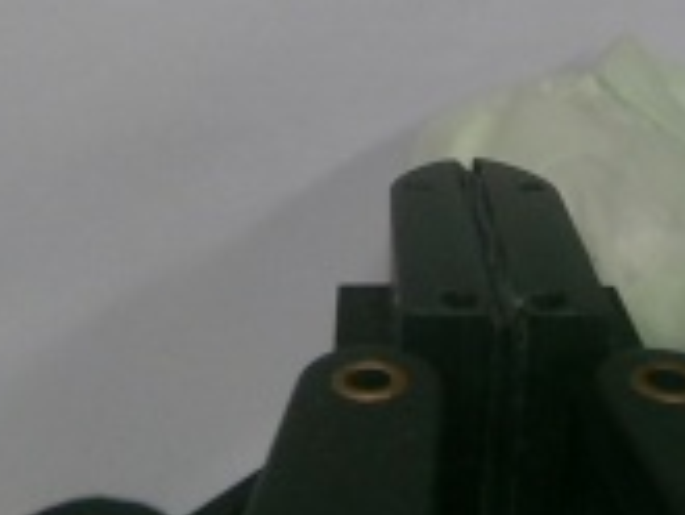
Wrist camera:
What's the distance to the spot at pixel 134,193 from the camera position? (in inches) 7.1
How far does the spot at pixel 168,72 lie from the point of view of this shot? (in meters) 0.197
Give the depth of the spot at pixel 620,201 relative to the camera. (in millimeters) 159
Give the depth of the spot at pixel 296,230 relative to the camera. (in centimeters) 17.5
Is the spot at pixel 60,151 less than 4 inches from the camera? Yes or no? no
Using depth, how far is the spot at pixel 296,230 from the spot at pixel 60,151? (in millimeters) 53
